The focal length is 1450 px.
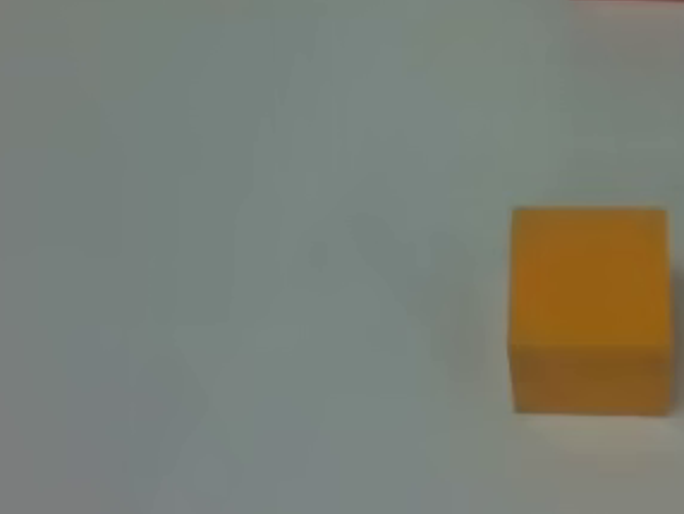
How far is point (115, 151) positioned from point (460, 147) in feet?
0.348

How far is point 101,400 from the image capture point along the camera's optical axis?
1.323ft

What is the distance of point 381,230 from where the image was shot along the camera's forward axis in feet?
1.392

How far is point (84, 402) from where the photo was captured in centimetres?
40.4

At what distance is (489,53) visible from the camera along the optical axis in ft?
1.500

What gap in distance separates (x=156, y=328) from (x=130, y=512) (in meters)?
0.054

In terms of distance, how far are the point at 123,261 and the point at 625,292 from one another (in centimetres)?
14.9

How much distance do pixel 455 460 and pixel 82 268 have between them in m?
0.124

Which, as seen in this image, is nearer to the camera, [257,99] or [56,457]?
[56,457]

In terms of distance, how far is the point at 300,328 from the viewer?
1.342ft

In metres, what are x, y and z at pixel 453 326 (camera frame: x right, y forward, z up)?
(0.031, 0.404, -0.019)

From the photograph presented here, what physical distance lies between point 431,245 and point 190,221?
72mm

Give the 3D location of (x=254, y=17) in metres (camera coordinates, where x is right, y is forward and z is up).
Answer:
(-0.029, 0.476, 0.079)

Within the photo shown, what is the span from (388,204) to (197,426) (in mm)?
86

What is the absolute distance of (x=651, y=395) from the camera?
0.374 m

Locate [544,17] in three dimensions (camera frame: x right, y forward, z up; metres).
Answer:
(0.065, 0.463, 0.077)

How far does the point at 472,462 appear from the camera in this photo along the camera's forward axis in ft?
1.252

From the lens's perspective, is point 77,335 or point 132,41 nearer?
point 77,335

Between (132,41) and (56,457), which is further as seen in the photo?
(132,41)

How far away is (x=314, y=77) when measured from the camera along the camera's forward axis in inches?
18.07

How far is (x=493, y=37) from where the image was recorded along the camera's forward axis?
461 millimetres
